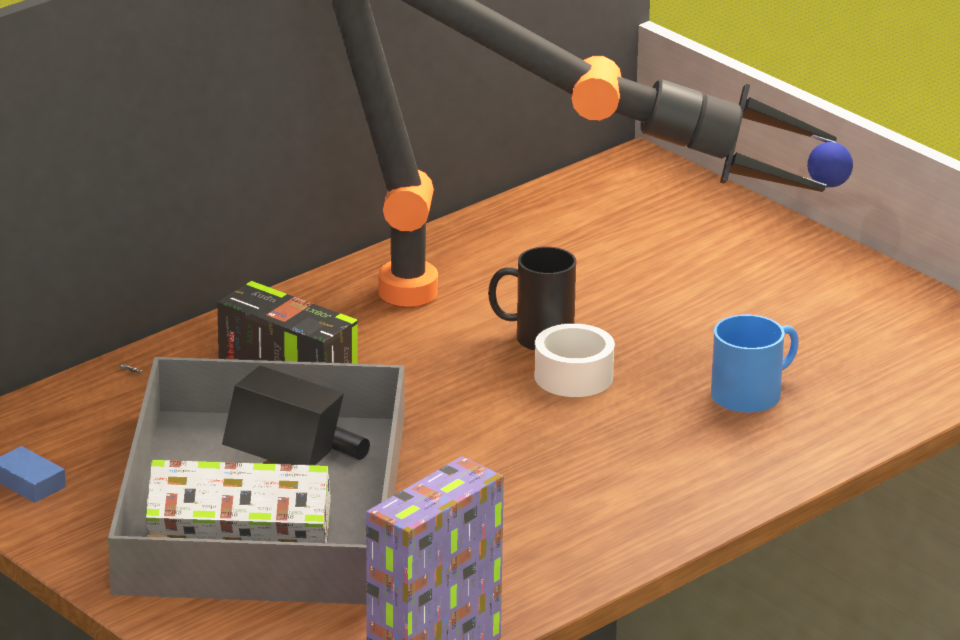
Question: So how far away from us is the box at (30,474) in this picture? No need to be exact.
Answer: 4.1m.

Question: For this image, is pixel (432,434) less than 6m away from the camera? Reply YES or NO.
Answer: YES.

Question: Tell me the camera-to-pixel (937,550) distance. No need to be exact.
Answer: 4.8m.

